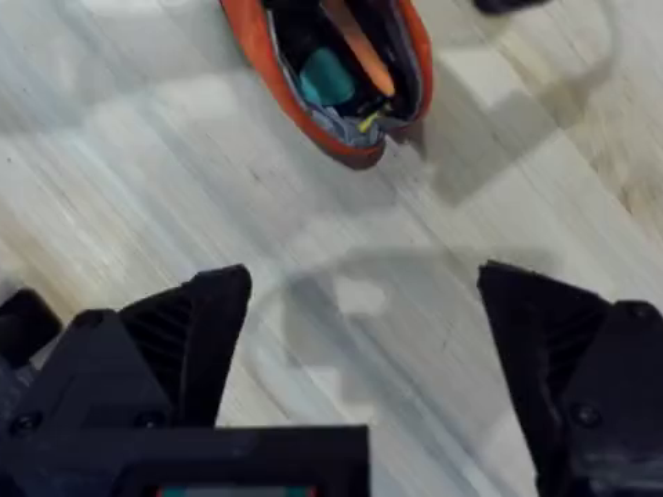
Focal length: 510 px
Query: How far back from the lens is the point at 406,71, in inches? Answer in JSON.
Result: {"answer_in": 13.0}
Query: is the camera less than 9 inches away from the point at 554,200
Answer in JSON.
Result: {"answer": false}
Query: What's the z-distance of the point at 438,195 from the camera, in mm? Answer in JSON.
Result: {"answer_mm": 398}
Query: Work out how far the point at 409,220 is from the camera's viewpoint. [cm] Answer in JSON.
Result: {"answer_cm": 40.0}
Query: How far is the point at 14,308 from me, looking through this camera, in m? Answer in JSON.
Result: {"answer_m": 0.409}
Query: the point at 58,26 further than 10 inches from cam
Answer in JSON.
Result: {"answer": true}
